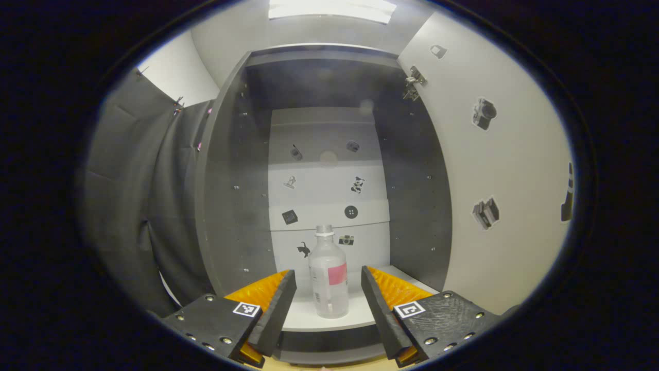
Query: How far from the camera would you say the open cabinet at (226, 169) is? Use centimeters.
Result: 22.6
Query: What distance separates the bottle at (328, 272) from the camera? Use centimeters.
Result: 22.2
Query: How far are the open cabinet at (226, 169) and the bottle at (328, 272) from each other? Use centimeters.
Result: 24.4
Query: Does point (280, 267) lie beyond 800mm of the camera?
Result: no
